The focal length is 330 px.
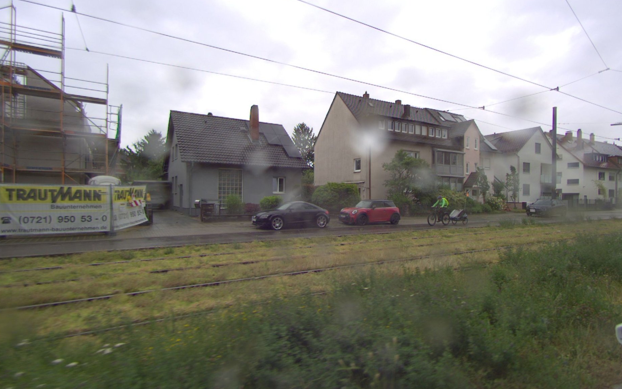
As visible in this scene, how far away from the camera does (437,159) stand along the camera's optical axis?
38.6 metres

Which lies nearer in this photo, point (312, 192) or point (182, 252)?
point (182, 252)

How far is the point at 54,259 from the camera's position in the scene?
25.0 ft

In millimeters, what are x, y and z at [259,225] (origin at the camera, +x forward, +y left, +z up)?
(16483, 2538, -1499)

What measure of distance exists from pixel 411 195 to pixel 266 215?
17.0 m

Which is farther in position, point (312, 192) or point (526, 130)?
point (526, 130)

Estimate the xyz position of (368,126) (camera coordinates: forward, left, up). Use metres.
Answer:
(31.16, -5.39, 6.18)

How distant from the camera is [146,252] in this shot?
28.4 ft

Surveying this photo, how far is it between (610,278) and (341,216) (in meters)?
14.0

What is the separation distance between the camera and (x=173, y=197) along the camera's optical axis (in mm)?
26802

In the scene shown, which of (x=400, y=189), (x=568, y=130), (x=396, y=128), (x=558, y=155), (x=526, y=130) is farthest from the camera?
(x=568, y=130)

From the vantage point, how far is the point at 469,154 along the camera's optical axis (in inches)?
1467

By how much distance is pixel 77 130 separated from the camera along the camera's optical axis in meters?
18.9

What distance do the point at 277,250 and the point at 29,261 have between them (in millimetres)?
5617

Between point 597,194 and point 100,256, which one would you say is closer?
point 100,256

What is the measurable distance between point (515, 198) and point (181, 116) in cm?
4183

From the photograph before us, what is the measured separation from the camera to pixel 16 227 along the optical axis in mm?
11860

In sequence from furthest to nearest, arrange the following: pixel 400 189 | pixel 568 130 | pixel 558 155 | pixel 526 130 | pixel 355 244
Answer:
pixel 568 130
pixel 558 155
pixel 526 130
pixel 400 189
pixel 355 244

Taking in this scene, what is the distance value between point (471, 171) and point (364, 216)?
23562 millimetres

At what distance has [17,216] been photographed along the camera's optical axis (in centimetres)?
1186

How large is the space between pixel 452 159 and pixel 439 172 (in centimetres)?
362

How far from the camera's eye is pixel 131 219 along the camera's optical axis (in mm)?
15143

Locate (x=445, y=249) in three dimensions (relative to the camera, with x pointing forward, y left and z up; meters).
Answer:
(9.74, -3.95, -1.54)
